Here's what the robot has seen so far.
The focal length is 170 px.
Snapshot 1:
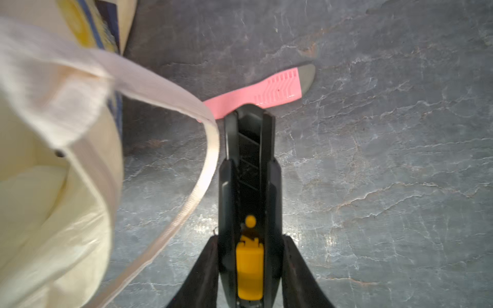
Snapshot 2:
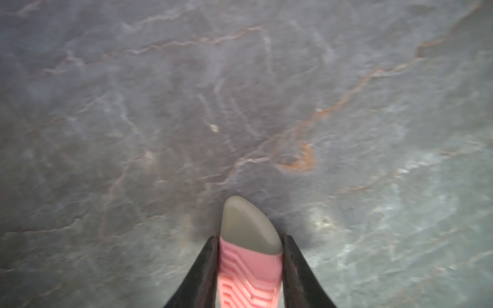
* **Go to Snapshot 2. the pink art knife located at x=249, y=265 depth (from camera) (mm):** 82
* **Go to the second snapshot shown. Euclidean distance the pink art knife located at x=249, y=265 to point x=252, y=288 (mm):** 10
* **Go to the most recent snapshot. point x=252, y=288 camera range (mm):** 82
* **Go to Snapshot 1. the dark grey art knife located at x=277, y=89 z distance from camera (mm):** 205
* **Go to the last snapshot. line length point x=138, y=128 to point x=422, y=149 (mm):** 141
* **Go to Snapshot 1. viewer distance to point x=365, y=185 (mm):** 206
